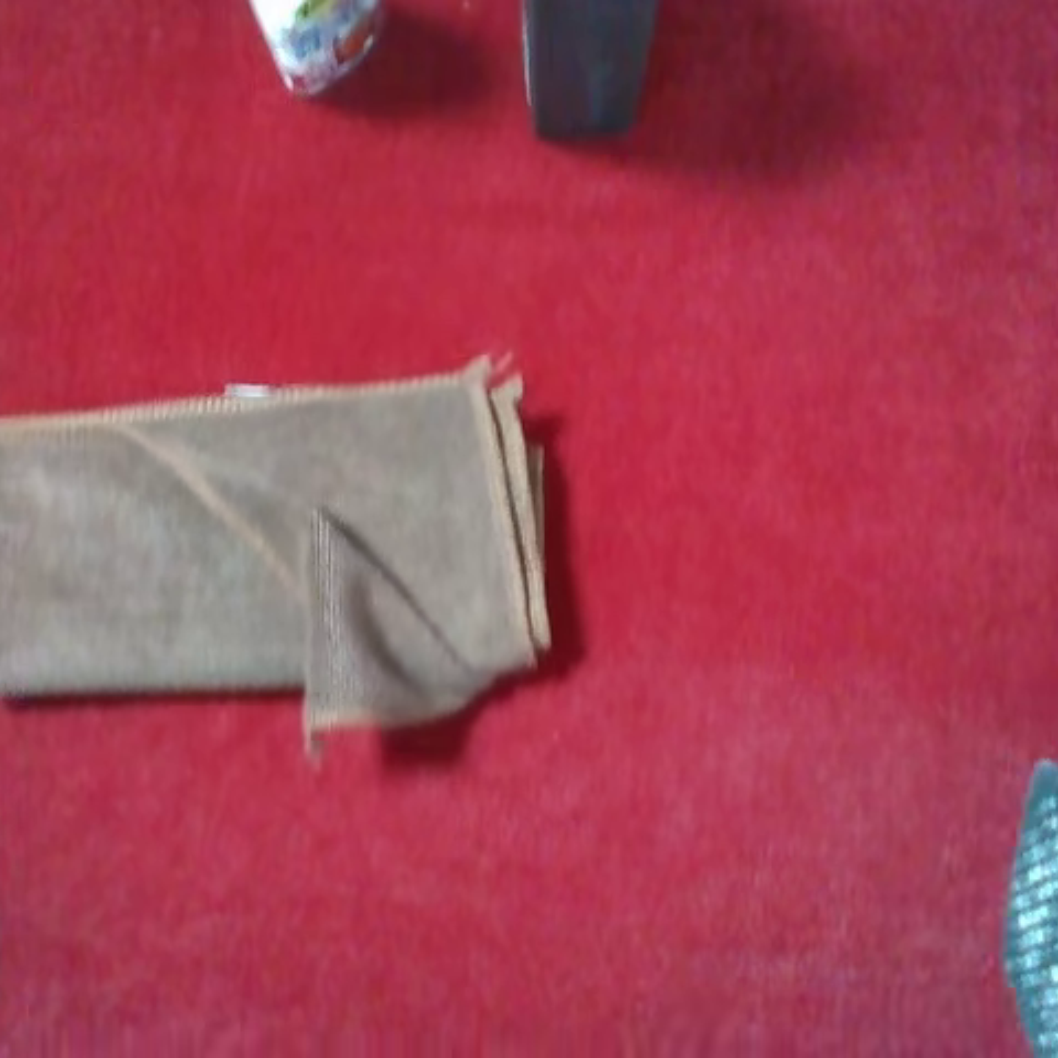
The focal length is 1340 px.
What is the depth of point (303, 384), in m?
0.428
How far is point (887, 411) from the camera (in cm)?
41.8
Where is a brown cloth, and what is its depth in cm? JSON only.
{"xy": [243, 541], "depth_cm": 39.6}
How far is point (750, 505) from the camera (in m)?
0.416
